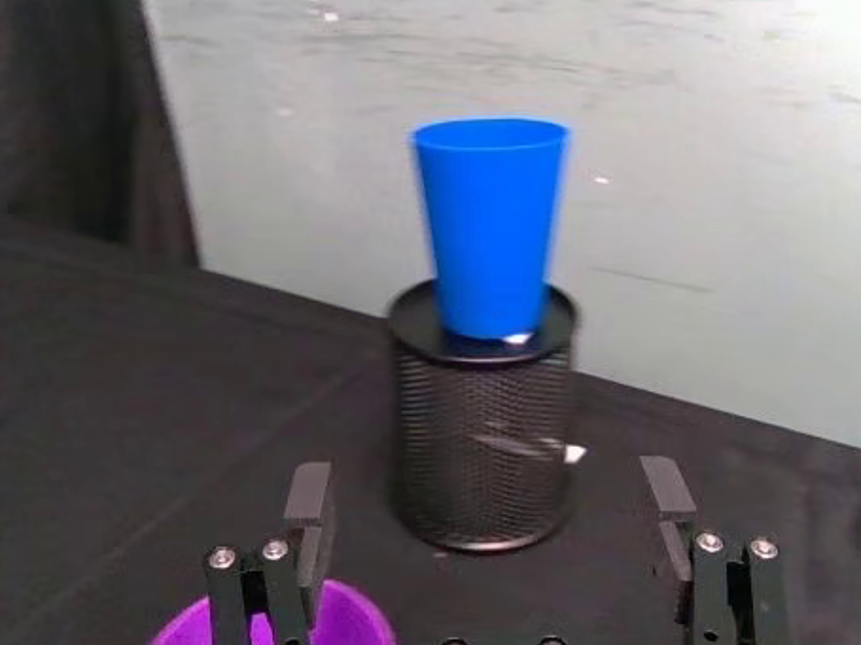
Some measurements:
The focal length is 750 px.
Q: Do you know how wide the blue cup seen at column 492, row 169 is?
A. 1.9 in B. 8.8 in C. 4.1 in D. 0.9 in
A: A
